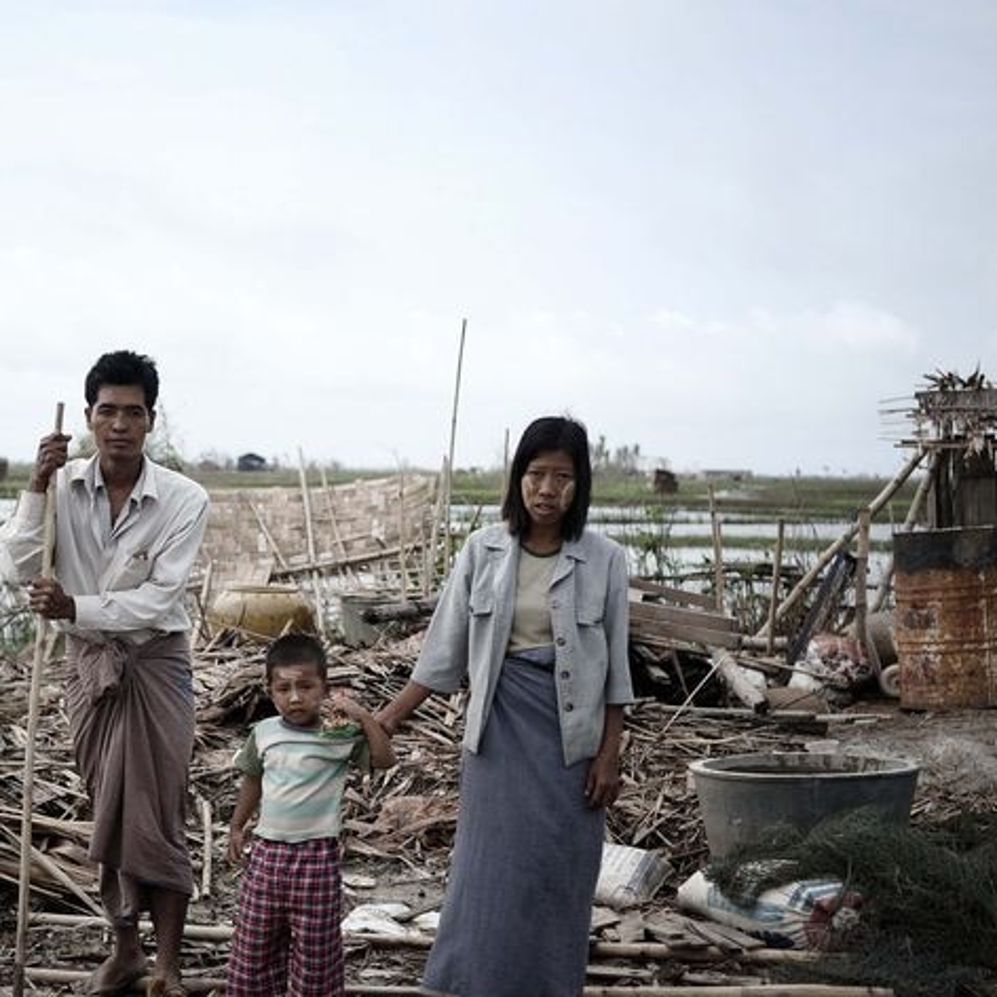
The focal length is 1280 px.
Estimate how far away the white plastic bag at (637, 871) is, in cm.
497.3
